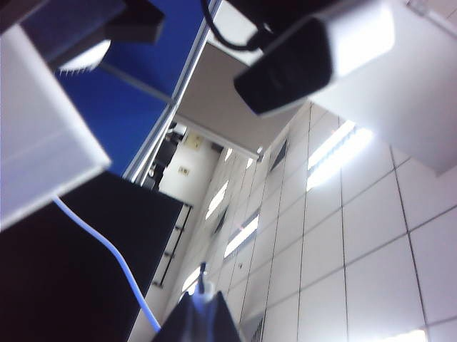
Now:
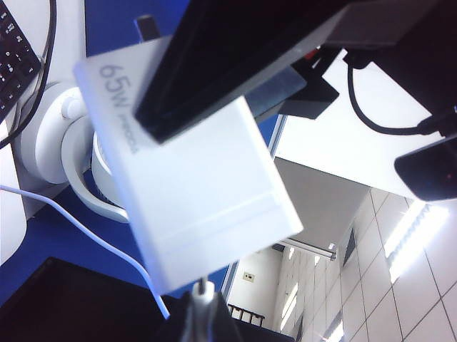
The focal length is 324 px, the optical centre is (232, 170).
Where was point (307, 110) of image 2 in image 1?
moved
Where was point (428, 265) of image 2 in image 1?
[340, 180]
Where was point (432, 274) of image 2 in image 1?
[341, 188]
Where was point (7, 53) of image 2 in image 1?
out of view
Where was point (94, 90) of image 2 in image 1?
out of view
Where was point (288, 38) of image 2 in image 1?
moved
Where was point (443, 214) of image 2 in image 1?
[365, 138]
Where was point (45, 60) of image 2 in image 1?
out of view
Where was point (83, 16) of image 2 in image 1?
out of view
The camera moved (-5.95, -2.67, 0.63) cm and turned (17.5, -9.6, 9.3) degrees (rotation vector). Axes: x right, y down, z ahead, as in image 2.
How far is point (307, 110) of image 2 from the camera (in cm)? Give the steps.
Match in image 1: it moved, so can't triangulate
Depth by eye ≈ 17.0 cm
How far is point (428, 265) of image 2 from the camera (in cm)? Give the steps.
Match in image 1: (340, 180)
Lens distortion: small
With the camera's turn undone = (340, 180) rotated by (-17.5, 9.6, -9.3) degrees = (421, 262)
Disparity in x = 421 − 428 = -7 px, too small to triangulate
Depth by eye ≈ 333.8 cm
